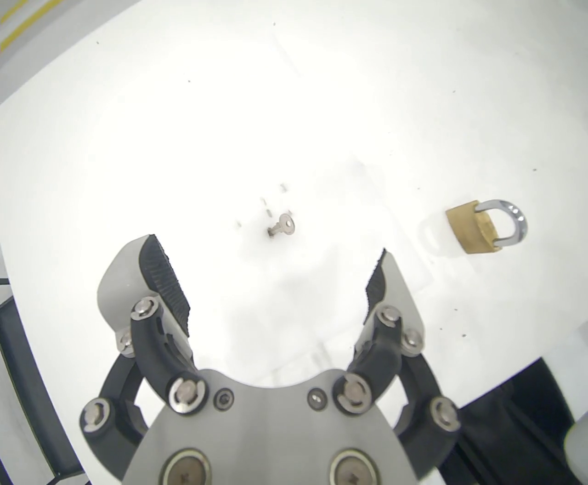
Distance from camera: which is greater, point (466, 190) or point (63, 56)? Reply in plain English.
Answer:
As for point (466, 190) and point (63, 56), the farther away is point (63, 56).
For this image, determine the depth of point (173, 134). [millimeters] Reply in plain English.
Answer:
The distance between the camera and point (173, 134) comes out to 237 mm.
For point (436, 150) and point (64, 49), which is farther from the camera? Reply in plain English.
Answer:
Between point (436, 150) and point (64, 49), the object deeper in the scene is point (64, 49).
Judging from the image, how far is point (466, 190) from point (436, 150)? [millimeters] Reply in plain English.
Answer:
The distance from point (466, 190) to point (436, 150) is 49 mm.
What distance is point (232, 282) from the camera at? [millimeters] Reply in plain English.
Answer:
From the look of it, point (232, 282) is 217 mm from the camera.
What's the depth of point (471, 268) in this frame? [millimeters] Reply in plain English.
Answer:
Point (471, 268) sits 199 mm from the camera.
